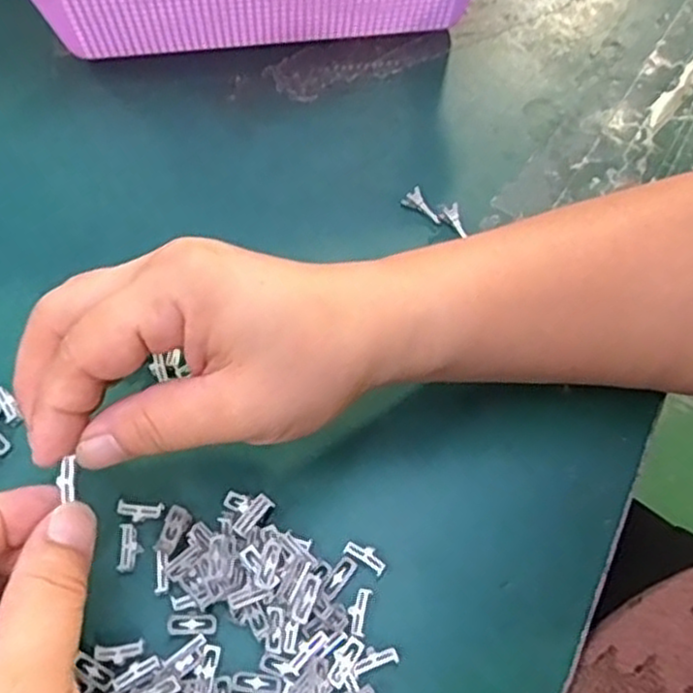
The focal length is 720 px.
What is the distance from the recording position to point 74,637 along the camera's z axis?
199 mm

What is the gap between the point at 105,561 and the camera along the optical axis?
0.865 feet

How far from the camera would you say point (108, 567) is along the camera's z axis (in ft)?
0.863

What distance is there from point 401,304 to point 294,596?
0.359 ft

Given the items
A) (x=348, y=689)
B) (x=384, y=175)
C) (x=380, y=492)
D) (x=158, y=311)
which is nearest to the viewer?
(x=158, y=311)

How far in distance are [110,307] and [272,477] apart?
0.349ft

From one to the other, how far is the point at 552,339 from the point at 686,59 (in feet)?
0.801

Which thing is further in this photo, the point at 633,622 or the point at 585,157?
the point at 585,157

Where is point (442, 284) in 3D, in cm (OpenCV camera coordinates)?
(3.2, -2.0, 23.4)

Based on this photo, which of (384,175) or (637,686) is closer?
(637,686)

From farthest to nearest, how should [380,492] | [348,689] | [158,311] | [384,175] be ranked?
1. [384,175]
2. [380,492]
3. [348,689]
4. [158,311]

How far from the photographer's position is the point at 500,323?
23.9 centimetres

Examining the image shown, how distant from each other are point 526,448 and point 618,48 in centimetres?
24.6

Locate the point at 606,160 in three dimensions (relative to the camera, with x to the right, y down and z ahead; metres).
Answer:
(0.131, -0.094, 0.359)

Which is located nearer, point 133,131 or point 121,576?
point 121,576

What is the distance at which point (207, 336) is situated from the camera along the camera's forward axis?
209 millimetres

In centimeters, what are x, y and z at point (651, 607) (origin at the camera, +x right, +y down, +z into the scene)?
(10.6, 9.0, 24.8)

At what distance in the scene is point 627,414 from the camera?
29.5cm

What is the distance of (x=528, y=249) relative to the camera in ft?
0.817

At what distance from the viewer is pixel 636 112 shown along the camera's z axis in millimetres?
374

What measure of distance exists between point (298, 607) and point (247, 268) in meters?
0.120

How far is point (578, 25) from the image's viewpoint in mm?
404

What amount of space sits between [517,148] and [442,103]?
0.049 metres
